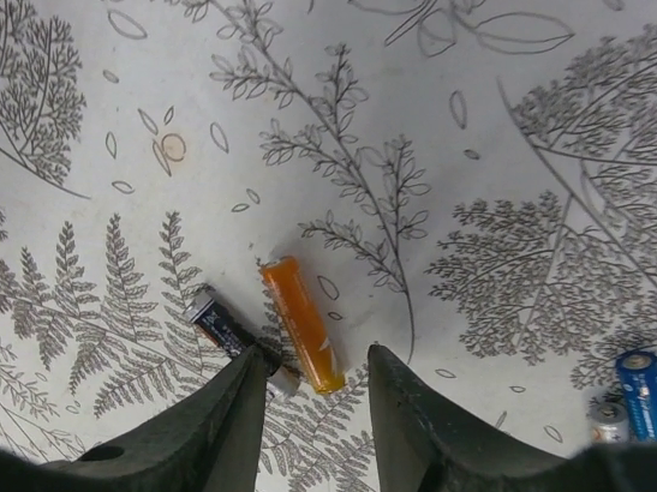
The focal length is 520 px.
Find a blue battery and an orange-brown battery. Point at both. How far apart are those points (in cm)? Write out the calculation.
Blue battery: at (647, 401), depth: about 13.5 cm
Orange-brown battery: at (282, 279), depth: about 14.6 cm
Difference across the image: about 10.2 cm
Depth difference = 14.6 - 13.5 = 1.1 cm
Distance = sqrt(difference across the image^2 + depth difference^2) = sqrt(10.2^2 + 1.1^2) = 10.3 cm
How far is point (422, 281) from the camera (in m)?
0.146
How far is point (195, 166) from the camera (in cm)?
14.5
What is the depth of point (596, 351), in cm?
14.3
